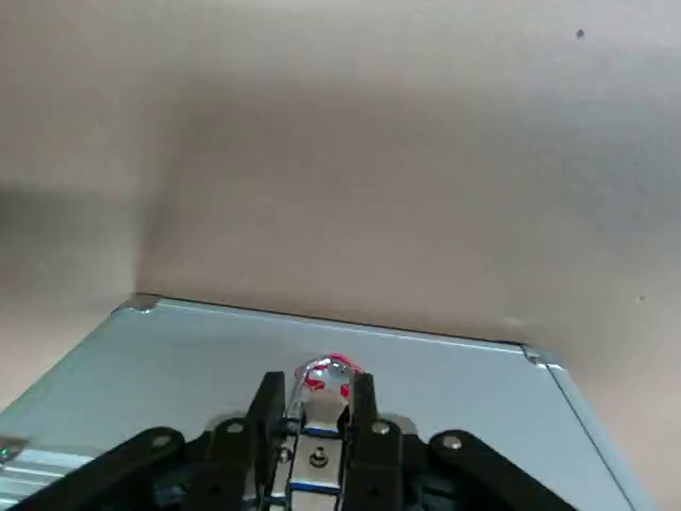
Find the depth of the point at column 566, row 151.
Roughly 194 mm
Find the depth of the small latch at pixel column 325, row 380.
Roughly 180 mm
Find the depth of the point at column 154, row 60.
Roughly 190 mm
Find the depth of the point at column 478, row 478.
Roughly 88 mm
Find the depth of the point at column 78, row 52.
Roughly 190 mm
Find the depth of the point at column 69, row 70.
Roughly 194 mm
